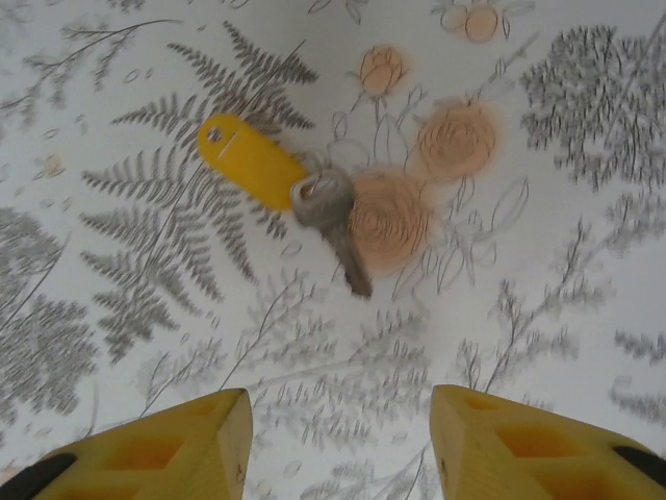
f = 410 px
| end effector approach offset of the key at [281, 182] (m) | 0.09 |
| the key at [281, 182] sideways distance from gripper (m) | left 0.02 |
